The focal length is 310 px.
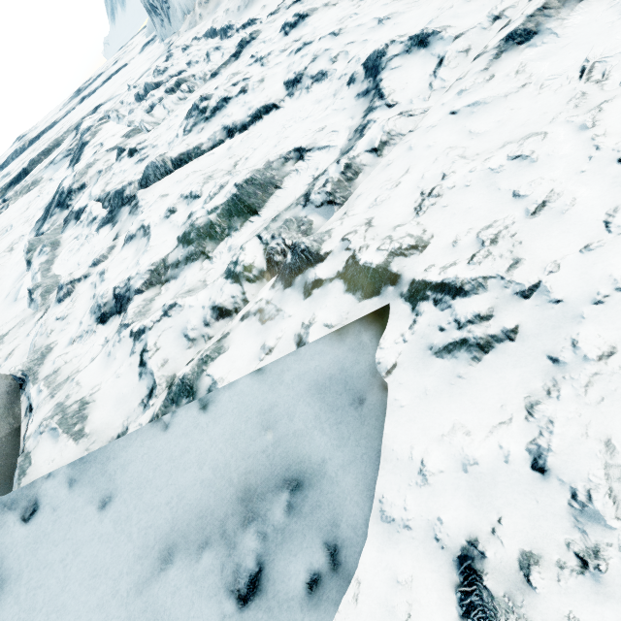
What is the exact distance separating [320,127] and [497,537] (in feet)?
11.9

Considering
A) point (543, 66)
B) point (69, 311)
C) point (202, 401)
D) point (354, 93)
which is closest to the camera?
point (202, 401)

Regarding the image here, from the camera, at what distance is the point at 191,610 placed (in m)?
1.17

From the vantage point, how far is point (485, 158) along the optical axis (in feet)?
6.43

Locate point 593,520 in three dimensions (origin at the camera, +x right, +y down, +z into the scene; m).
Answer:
(0.89, 0.66, 0.97)

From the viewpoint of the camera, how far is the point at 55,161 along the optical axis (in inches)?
425

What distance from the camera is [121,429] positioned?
2.41 meters

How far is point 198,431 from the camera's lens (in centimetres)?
153

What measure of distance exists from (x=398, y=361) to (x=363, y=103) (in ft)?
9.58

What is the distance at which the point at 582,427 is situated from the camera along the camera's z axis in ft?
3.67

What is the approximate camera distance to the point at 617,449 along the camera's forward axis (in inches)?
41.6

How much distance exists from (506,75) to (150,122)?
729 centimetres

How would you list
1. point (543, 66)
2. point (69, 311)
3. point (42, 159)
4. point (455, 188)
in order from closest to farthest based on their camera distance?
point (455, 188) < point (543, 66) < point (69, 311) < point (42, 159)

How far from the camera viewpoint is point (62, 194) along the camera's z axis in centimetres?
691

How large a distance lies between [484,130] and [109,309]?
3.90 metres

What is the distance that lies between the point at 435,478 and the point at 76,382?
3.10 metres

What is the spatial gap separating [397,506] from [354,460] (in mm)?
241

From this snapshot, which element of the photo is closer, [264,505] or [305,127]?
[264,505]

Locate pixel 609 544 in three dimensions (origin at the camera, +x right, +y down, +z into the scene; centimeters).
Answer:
(89, 70, 92)

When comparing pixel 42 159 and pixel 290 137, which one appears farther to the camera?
pixel 42 159

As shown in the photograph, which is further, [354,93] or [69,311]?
[69,311]

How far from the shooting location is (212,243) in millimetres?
3174

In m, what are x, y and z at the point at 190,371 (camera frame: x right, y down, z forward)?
(-0.85, 0.43, 2.21)
